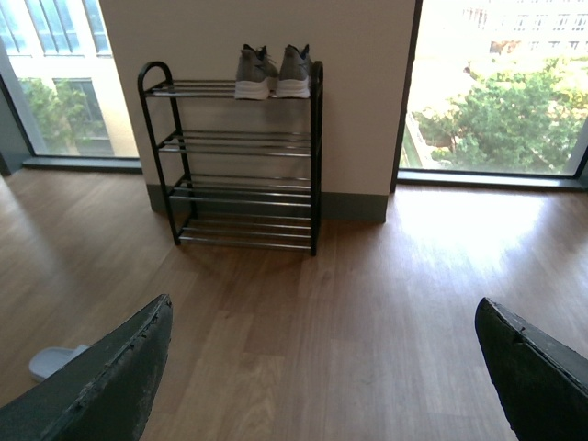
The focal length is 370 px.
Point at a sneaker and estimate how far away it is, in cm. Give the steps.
Position in the image: (297, 64)
Edges: (292, 97), (296, 48)
Size in the image = √((296 − 292)² + (97 − 48)²) = 49 px
Real size ≈ 11.5 cm
Depth = focal length × real size / size in the image = 370 × 11.5 / 49 = 86.8 cm
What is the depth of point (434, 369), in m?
0.803
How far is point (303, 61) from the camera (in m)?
0.912
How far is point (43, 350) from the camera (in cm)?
83.4
